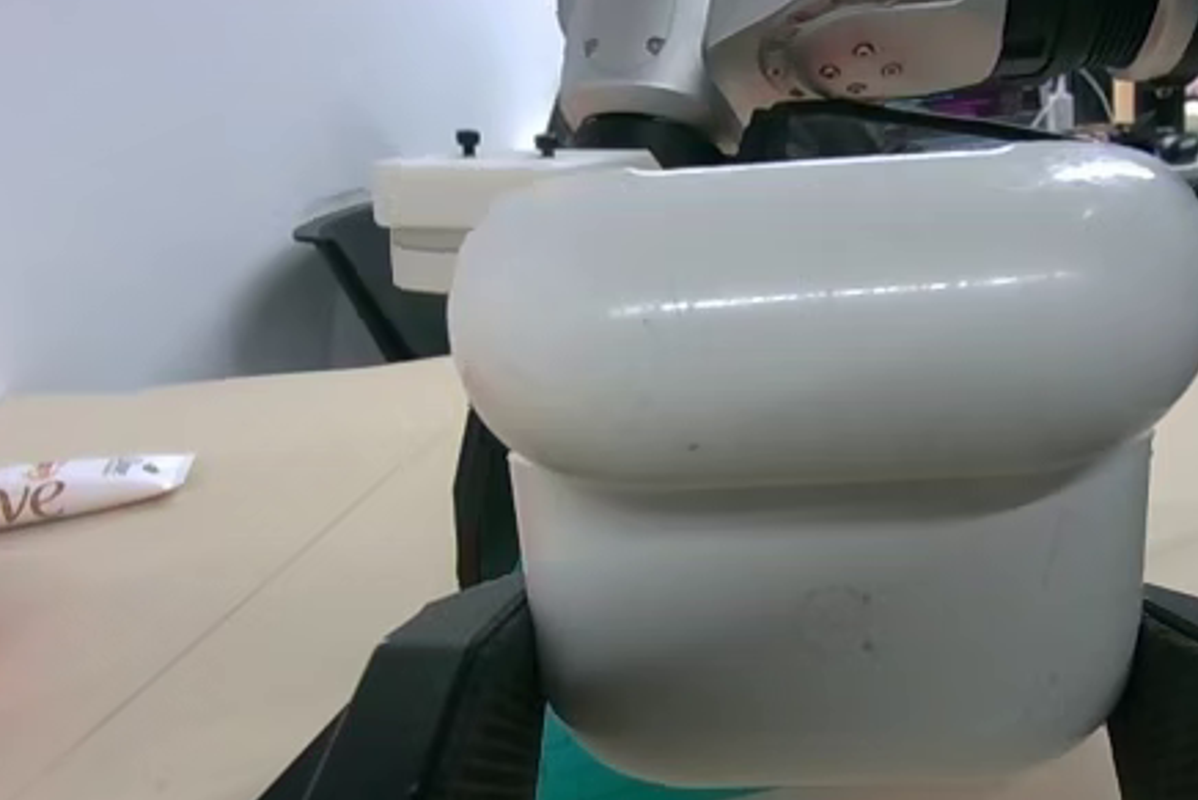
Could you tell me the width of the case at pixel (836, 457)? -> about 0.051 m
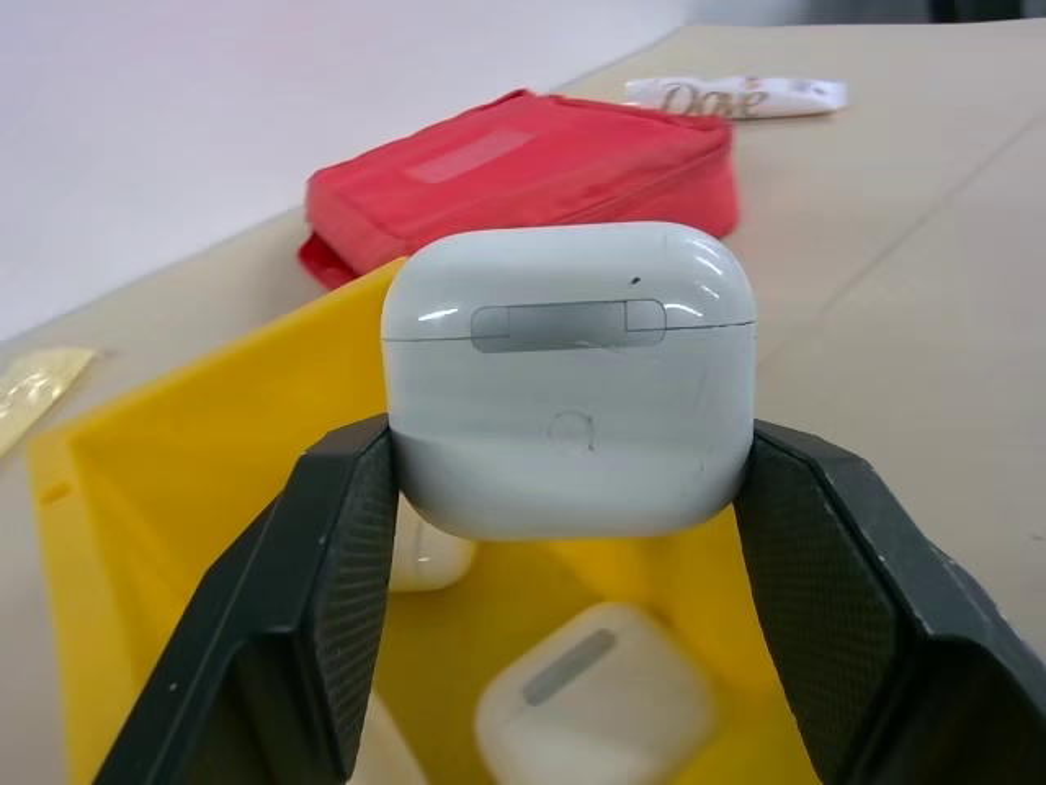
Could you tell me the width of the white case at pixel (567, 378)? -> about 0.050 m
